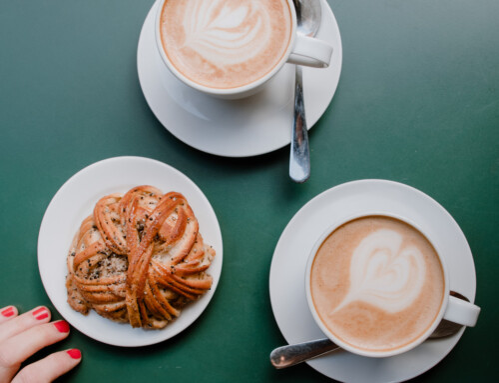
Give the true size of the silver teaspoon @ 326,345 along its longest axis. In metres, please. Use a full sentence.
The estimate for the length of the silver teaspoon @ 326,345 is 0.149 meters.
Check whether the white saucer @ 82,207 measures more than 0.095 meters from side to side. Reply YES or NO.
YES.
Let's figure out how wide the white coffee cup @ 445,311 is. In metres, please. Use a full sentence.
To fit around the white coffee cup @ 445,311, the fingers should spread 0.090 meters.
